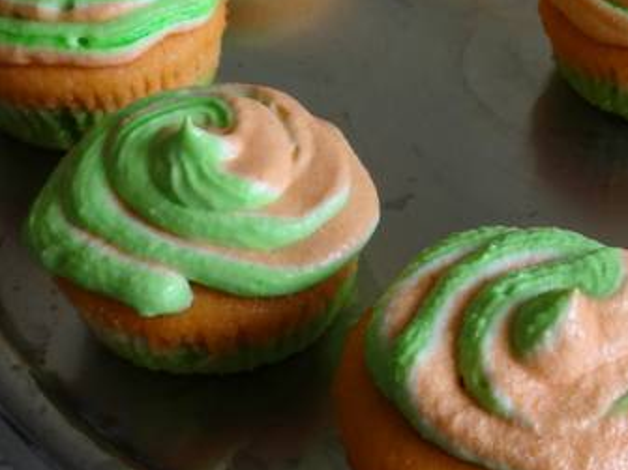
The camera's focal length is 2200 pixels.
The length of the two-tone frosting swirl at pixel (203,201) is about 71 millimetres.
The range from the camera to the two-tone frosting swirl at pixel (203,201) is 445 millimetres.
